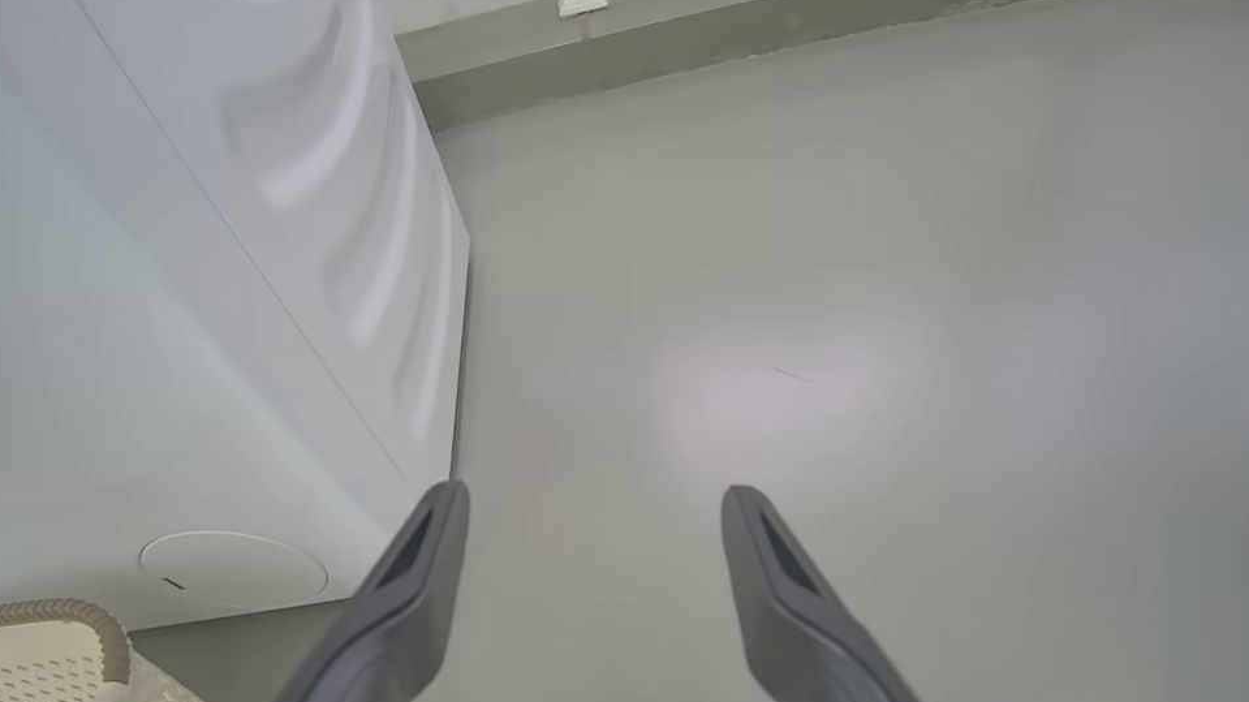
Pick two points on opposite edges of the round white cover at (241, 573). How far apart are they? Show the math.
Actual size ≈ 10.3 cm
Endpoints: (141, 548), (321, 593)
Size in the image = √((321 − 141)² + (593 − 548)²) = 186 px
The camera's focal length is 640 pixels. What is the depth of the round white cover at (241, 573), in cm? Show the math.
Depth = focal length × actual size ÷ size in the image = 640 × 10.3 ÷ 186 = 35.4 cm
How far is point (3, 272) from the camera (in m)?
0.21
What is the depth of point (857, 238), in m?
0.54
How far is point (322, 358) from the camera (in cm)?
31.0
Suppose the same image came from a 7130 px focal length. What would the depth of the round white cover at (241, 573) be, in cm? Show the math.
Depth = focal length × actual size ÷ size in the image = 7130 × 10.3 ÷ 186 = 394.8 cm
